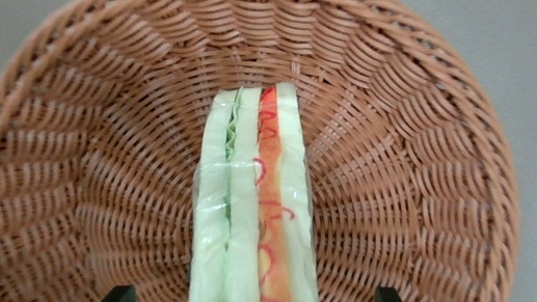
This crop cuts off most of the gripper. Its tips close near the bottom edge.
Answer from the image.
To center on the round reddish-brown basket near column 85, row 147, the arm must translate left.
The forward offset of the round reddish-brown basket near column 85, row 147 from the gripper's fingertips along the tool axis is 9.3 centimetres.
